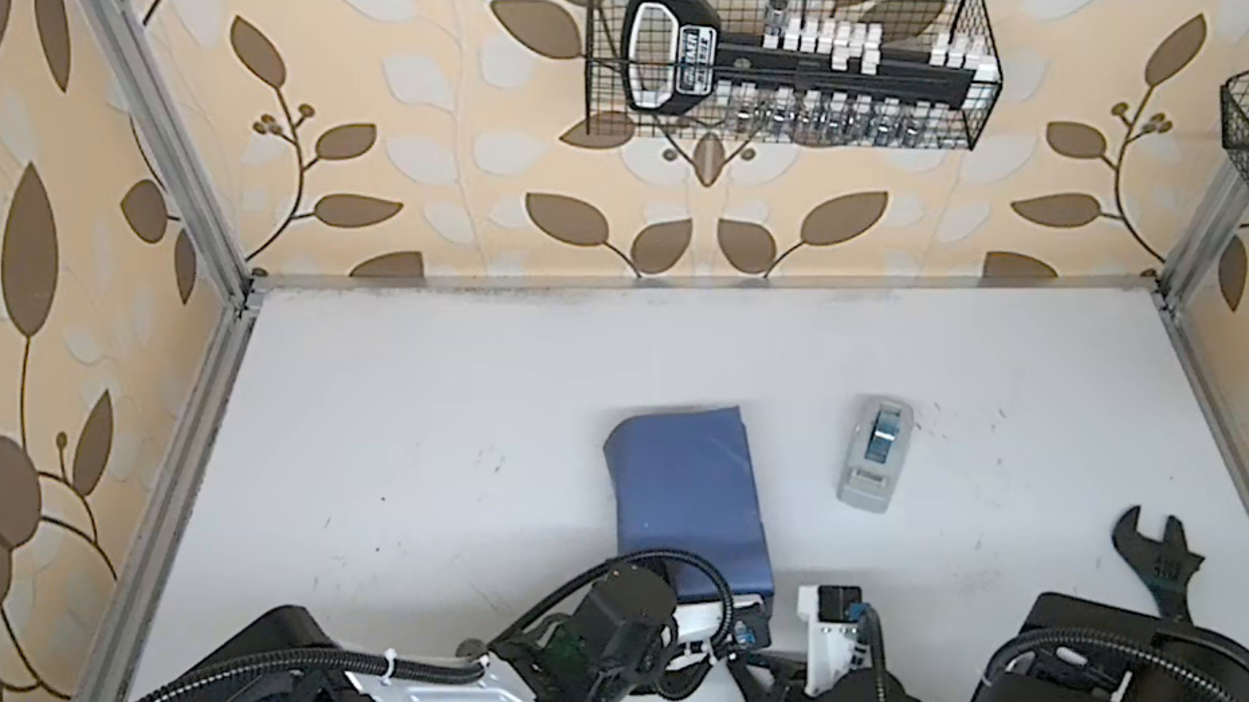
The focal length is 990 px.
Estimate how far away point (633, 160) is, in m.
1.12
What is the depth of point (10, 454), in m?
0.87
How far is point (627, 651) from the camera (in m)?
0.71
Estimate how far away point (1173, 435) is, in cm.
109.4
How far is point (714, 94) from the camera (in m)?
0.89
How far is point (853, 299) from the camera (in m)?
1.21
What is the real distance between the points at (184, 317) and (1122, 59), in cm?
107.3
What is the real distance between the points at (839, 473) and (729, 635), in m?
0.31
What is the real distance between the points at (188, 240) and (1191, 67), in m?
1.14
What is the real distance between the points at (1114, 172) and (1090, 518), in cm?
41.1
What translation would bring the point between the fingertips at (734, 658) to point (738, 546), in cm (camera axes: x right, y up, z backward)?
0.7, 9.7, -3.0
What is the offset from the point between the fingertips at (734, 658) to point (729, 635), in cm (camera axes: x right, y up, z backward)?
-1.6, 5.5, 13.3
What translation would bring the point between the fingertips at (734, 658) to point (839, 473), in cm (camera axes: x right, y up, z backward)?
12.1, 15.8, -12.8
